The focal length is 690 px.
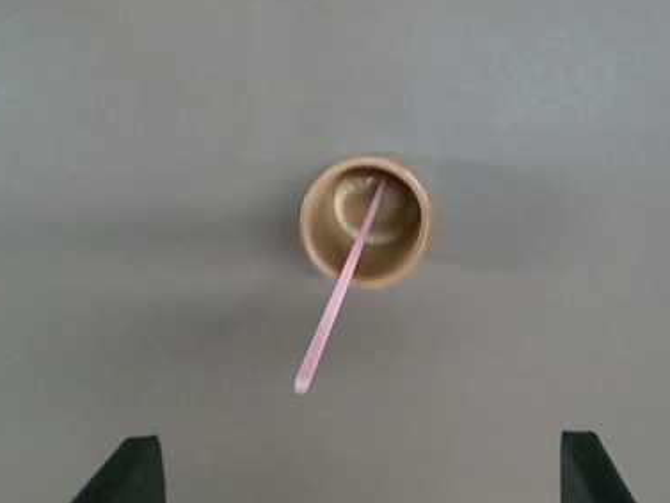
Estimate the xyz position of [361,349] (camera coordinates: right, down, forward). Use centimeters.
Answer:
(2.3, 7.9, 56.8)

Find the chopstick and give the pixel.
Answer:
(338, 299)

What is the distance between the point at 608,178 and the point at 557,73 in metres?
0.092

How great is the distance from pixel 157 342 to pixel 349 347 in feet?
0.517

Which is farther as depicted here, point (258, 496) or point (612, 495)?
point (258, 496)

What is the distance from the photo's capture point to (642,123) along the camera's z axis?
50.9cm

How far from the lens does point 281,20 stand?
20.89 inches

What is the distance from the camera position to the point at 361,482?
588 mm

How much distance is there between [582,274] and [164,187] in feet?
1.119

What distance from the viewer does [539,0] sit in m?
0.503

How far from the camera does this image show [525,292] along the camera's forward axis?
0.543m

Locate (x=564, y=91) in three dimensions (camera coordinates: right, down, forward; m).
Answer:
(0.178, -0.124, 0.513)

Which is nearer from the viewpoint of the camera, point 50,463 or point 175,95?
point 175,95

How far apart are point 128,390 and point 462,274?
292mm

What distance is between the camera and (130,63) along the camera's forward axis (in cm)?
55.2

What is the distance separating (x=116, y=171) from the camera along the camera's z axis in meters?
0.568

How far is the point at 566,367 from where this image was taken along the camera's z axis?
0.549 metres

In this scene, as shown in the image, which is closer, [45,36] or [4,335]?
[45,36]
